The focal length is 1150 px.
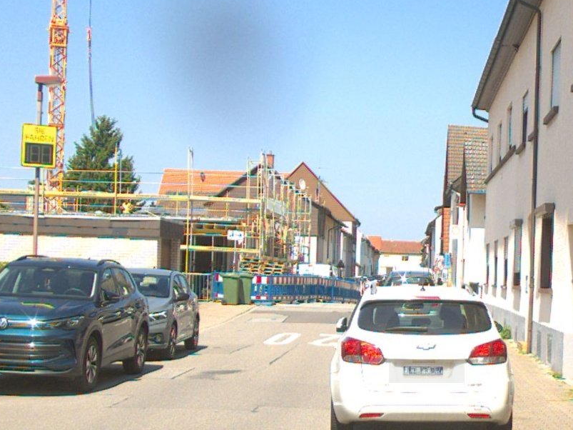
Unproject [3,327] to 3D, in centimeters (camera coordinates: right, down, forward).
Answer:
(-344, 133, 1467)

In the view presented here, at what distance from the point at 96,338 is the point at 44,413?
253 cm

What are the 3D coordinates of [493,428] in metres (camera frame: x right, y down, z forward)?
(1.94, 1.91, 10.63)

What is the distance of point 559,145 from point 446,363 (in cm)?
1031

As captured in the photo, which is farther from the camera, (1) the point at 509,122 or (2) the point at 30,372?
(1) the point at 509,122

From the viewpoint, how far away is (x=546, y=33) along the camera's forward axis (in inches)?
909

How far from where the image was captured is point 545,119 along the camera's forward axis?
2176cm

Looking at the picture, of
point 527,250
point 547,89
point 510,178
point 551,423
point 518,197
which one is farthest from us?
point 510,178

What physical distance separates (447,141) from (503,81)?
121 feet

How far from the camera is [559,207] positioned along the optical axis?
1974cm

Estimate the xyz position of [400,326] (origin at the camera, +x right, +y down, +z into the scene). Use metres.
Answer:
(1.13, 1.04, 11.34)

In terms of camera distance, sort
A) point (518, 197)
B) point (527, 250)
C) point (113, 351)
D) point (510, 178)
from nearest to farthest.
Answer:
1. point (113, 351)
2. point (527, 250)
3. point (518, 197)
4. point (510, 178)

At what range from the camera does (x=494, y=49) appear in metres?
29.9

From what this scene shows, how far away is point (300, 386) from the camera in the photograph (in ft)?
53.6

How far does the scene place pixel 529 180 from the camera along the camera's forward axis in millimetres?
24759

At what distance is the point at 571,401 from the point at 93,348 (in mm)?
6316

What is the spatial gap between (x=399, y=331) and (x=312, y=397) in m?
4.79

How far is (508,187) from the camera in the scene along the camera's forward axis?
100 ft

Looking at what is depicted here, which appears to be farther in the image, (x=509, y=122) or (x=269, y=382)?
(x=509, y=122)

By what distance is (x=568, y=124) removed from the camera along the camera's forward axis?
62.5 feet

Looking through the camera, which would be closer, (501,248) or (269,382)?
(269,382)

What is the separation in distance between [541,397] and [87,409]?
20.1 ft

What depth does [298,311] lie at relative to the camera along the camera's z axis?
39217mm
